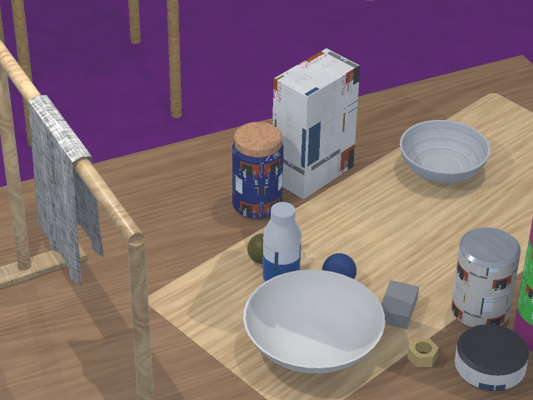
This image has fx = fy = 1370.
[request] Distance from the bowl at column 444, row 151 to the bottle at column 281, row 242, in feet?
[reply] 1.3
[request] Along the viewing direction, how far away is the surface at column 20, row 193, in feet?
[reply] 5.5
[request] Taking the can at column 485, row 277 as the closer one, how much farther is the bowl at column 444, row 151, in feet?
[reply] 1.1
